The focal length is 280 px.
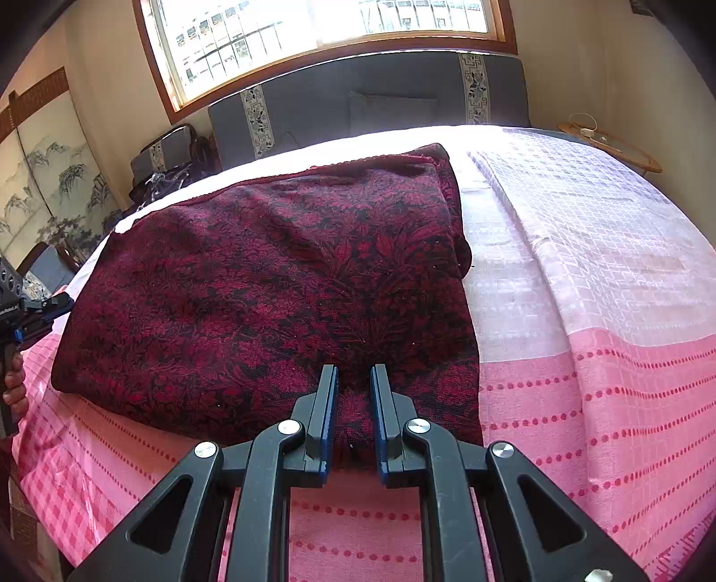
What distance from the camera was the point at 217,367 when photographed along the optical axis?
12.3 centimetres

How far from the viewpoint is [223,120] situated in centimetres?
106.7

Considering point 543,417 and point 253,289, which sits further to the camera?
point 253,289

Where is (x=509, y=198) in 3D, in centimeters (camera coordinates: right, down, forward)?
(13.7, -9.3, 20.6)

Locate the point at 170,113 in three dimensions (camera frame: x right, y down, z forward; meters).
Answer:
(-1.154, -1.177, 1.103)

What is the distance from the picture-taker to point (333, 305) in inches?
5.26

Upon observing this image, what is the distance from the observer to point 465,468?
6.3 cm

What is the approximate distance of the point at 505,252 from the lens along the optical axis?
18.5cm

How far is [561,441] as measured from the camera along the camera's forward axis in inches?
3.68

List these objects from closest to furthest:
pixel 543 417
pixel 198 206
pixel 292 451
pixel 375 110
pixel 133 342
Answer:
pixel 292 451 < pixel 543 417 < pixel 133 342 < pixel 198 206 < pixel 375 110

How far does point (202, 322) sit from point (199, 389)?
1.77 inches

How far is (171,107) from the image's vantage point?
107.8cm

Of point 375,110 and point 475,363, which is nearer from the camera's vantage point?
point 475,363

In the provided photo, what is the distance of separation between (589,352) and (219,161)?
161.5 cm

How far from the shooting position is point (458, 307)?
4.74 inches

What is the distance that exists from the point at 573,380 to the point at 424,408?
0.090 meters

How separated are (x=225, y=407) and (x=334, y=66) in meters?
1.323
